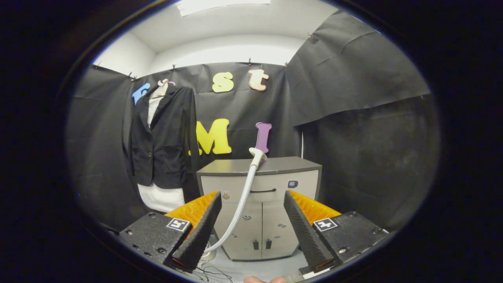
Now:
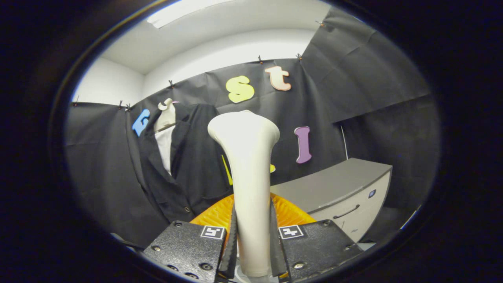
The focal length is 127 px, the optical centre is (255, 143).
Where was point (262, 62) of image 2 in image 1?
[250, 64]
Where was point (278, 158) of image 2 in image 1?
[235, 143]
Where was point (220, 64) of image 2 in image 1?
[215, 59]
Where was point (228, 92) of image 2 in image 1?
[213, 83]
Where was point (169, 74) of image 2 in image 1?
[175, 59]
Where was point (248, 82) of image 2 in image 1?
[231, 78]
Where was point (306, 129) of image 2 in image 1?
[268, 125]
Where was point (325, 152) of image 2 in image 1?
[282, 150]
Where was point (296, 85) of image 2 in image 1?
[271, 88]
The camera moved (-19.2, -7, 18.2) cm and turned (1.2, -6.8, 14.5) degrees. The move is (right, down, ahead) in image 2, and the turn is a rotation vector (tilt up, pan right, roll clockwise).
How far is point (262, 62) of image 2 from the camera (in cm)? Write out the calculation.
Match in image 1: (250, 64)
Lens distortion: too large to triangulate
Depth ≈ 85.2 cm
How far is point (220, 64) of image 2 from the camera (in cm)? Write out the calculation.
Match in image 1: (215, 59)
Lens distortion: too large to triangulate
Depth ≈ 90.9 cm
